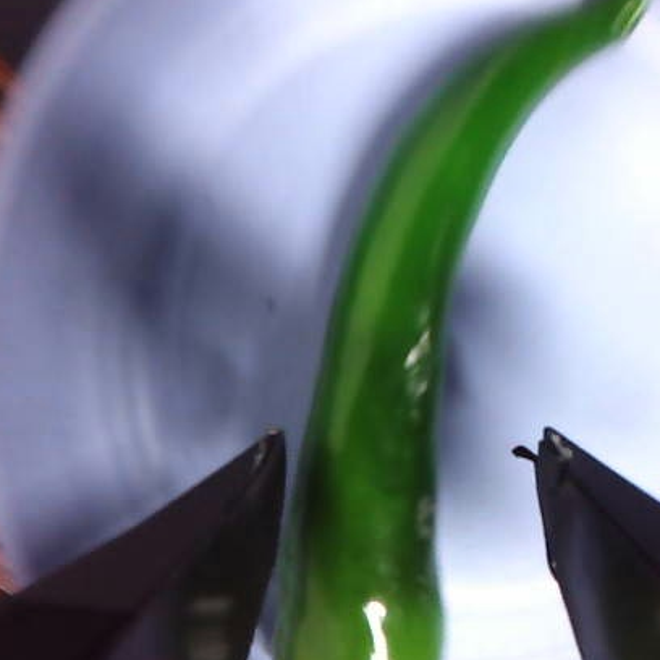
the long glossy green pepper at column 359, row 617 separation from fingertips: 3.0 centimetres.
